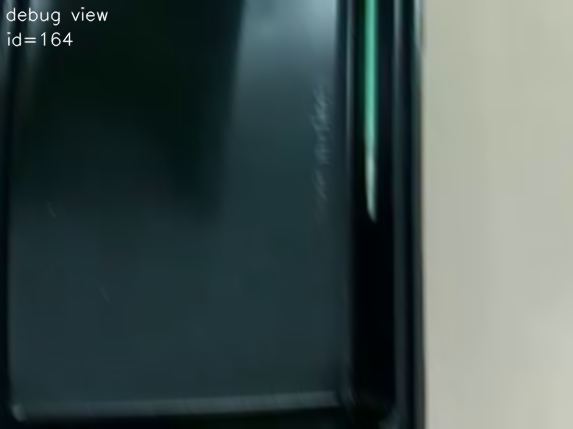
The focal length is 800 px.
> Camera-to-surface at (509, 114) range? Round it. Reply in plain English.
Looking through the camera, the surface at (509, 114) is about 31 cm away.
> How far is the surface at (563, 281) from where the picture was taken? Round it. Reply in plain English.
The surface at (563, 281) lies at roughly 32 cm from the camera.
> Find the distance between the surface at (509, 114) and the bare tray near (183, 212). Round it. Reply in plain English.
The actual distance between the surface at (509, 114) and the bare tray near (183, 212) is close to 14 cm.
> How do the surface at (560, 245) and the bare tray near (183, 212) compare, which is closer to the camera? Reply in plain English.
In the comparison between the surface at (560, 245) and the bare tray near (183, 212), the closer to the camera is the bare tray near (183, 212).
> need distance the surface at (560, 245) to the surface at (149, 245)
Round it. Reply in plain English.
The surface at (149, 245) lies at a distance from the surface at (560, 245) of about 17 cm.
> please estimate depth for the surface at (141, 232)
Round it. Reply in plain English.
Along the camera's viewing axis, the surface at (141, 232) is 25 cm out.
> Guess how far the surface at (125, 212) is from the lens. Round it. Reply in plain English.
The surface at (125, 212) sits 25 cm from the camera.
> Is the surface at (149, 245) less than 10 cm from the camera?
no
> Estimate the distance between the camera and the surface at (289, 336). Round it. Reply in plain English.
The surface at (289, 336) sits 26 cm from the camera.
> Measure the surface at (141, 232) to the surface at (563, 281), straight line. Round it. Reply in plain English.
The surface at (141, 232) and the surface at (563, 281) sit about 18 cm from each other.
